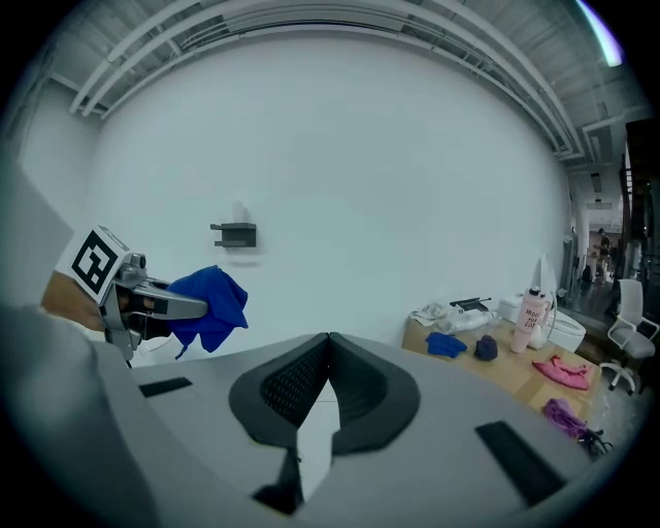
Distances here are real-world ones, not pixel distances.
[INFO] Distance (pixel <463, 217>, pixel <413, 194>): 32.5 centimeters
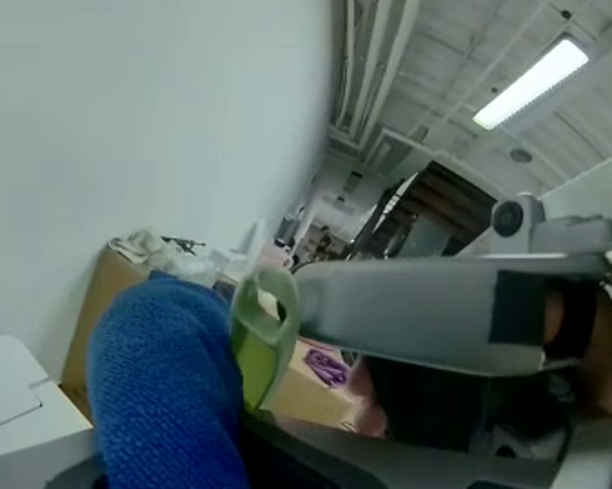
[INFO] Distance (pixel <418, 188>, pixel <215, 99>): 309.8 centimeters
